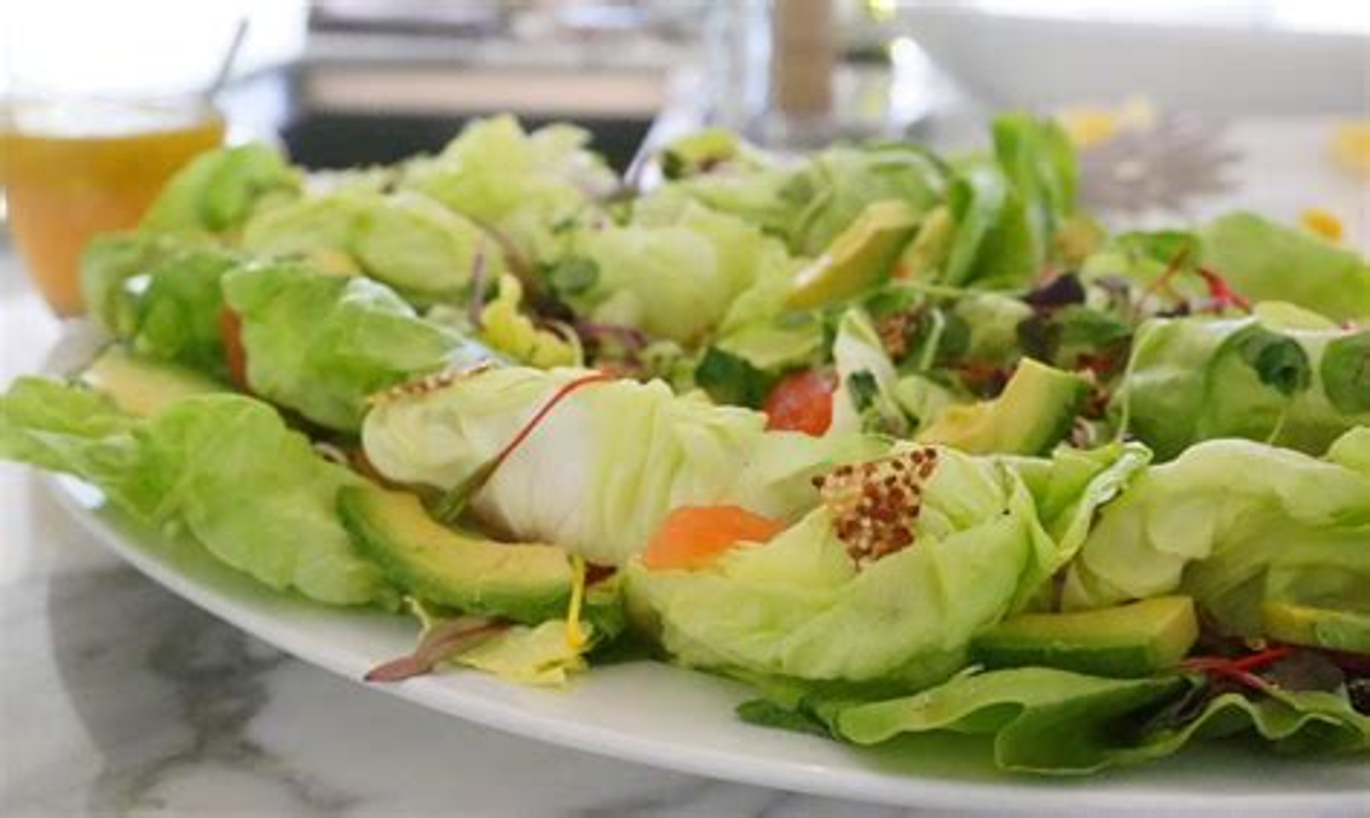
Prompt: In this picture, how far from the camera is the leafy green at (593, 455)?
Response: Approx. 30.3in.

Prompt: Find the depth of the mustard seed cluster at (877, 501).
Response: Approx. 28.2in.

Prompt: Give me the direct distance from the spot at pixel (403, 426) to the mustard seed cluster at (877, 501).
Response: Approx. 6.0in.

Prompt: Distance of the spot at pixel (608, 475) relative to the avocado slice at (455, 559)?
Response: Approx. 1.8in.

